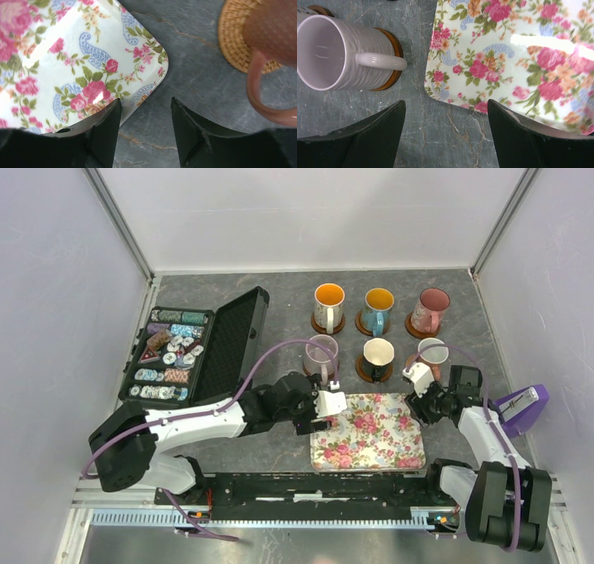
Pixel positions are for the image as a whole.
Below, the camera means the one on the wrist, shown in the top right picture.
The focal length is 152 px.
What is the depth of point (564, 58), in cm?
17.7
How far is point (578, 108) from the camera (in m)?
0.176
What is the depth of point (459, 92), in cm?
22.3
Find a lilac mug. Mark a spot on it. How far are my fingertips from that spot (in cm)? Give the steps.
Where the fingertips would meet: at (445, 103), depth ~ 14.9 cm
Lilac mug: at (332, 52), depth ~ 22.4 cm
Ahead = object depth - fingertip depth = 22.4 - 14.9 = 7.5 cm
Right of the fingertips ~ -17.0 cm
Down from the fingertips ~ -6.6 cm
Distance = sqrt(ahead**2 + right**2 + down**2) = sqrt(7.5**2 + (-17.0)**2 + (-6.6)**2) = 19.7 cm
